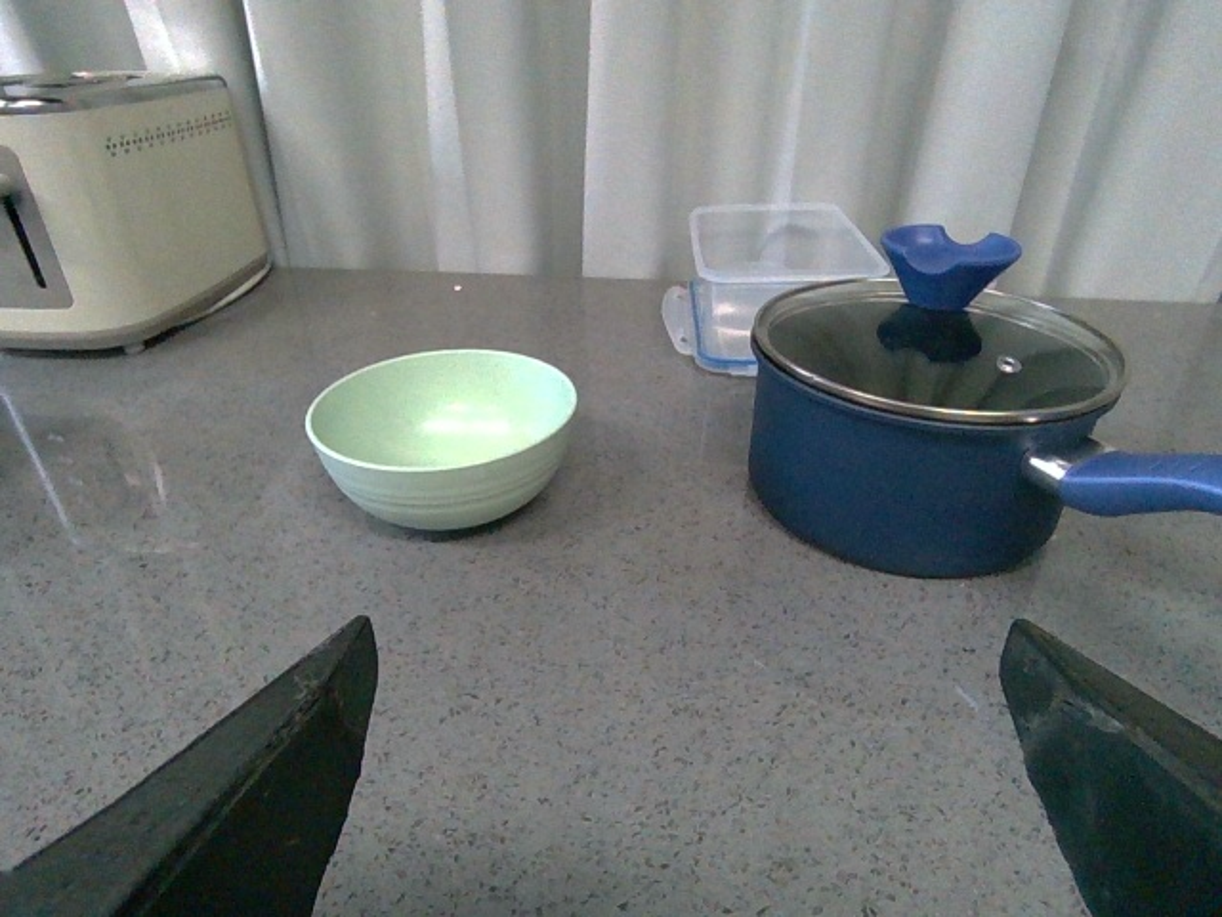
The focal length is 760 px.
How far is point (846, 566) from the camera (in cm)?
35.1
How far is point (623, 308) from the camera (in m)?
0.655
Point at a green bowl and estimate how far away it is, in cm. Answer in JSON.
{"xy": [440, 436], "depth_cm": 42.8}
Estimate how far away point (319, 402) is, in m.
0.376
